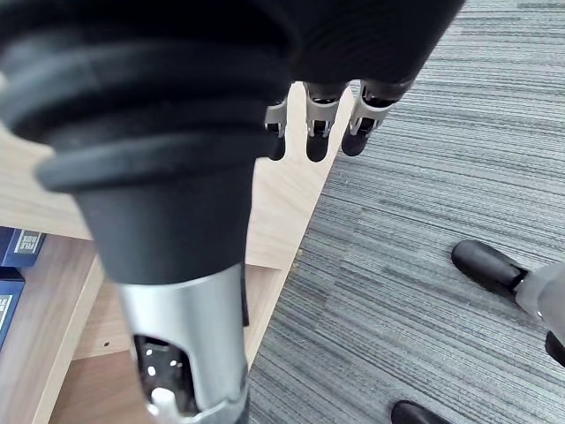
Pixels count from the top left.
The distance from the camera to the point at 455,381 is 483 millimeters.
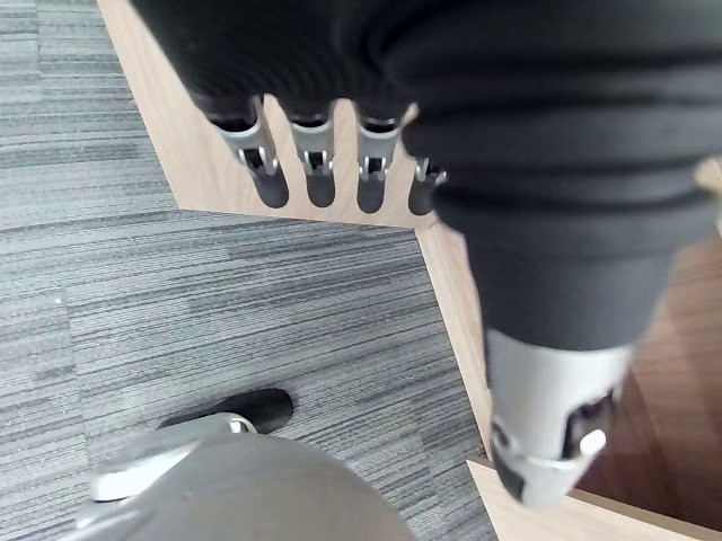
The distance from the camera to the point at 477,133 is 47 millimeters.
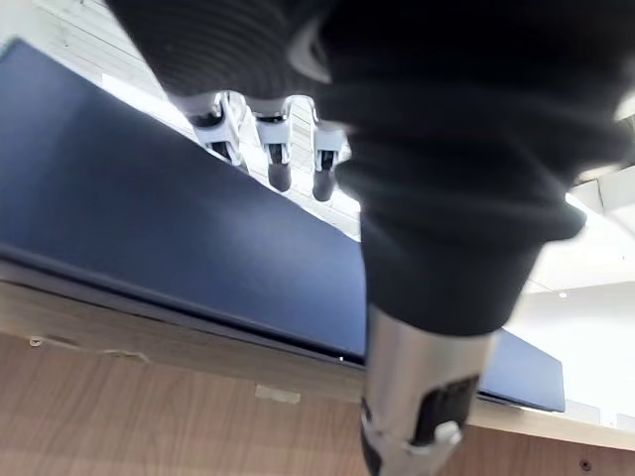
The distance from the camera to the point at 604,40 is 39 millimeters.
